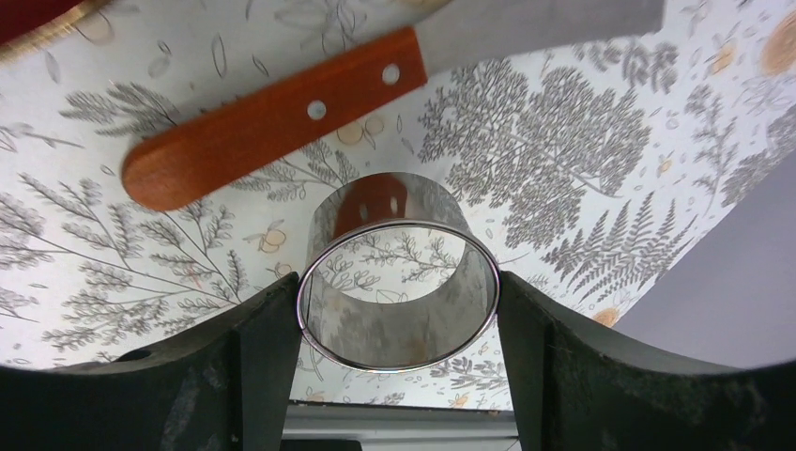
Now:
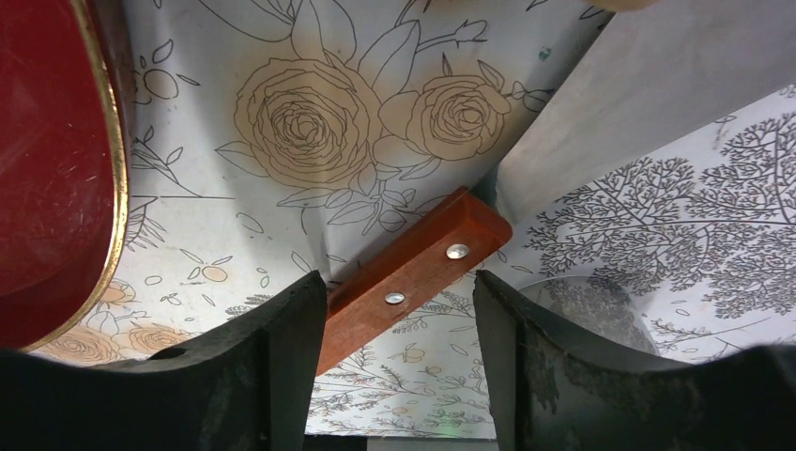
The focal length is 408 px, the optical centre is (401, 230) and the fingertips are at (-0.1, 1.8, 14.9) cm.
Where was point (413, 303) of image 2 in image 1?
[317, 130]
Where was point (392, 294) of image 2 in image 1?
[317, 102]
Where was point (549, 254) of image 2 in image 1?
[431, 135]
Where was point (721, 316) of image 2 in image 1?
[507, 244]
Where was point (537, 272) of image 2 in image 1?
[416, 154]
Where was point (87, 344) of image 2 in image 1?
out of view
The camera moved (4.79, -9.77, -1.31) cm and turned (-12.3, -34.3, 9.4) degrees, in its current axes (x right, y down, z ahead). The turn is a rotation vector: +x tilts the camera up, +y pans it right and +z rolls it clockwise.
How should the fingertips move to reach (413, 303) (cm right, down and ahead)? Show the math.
In image 1: (317, 130)
Lens distortion: small
Corrected for the turn = (317, 130) rotated by (12.3, 34.3, -9.4) degrees = (548, 16)
Parallax in y = 16 − 303 = -287 px
Pixels from centre = 16 − 230 = -214 px
Depth = (focal length × move down − pixels from centre × move ahead) / parallax = (408 × (-9.77) − (-214) × (-1.31)) / (-287) = (-3986.16 − 280.34) / (-287) = -4266.5 / (-287) = 14.9 cm
Right of the camera = (x − centre x) × depth / focal length = (413 − 401) × 14.9 / 408 = 0.4 cm
Down from the camera = (y − centre y) × depth / focal length = (303 − 230) × 14.9 / 408 = 2.7 cm
Offset = (right, down, depth) − fingertips = (0.4, 2.7, 14.9) − (-0.1, 1.8, 14.9) = (0.5, 0.9, 0.0) cm
If I closed now, would that point be between the fingertips? yes
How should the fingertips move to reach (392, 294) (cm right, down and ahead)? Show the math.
In image 1: (317, 102)
Lens distortion: small
Corrected for the turn = (317, 102) rotated by (12.3, 34.3, -9.4) degrees = (543, -18)
Parallax in y = -18 − 294 = -312 px
Pixels from centre = -18 − 230 = -248 px
Depth = (focal length × move down − pixels from centre × move ahead) / parallax = (408 × (-9.77) − (-248) × (-1.31)) / (-312) = (-3986.16 − 324.88) / (-312) = -4311.04 / (-312) = 13.8 cm
Right of the camera = (x − centre x) × depth / focal length = (392 − 401) × 13.8 / 408 = -0.3 cm
Down from the camera = (y − centre y) × depth / focal length = (294 − 230) × 13.8 / 408 = 2.2 cm
Offset = (right, down, depth) − fingertips = (-0.3, 2.2, 13.8) − (-0.1, 1.8, 14.9) = (-0.2, 0.4, -1.1) cm
If I closed now, would that point be between the fingertips? yes
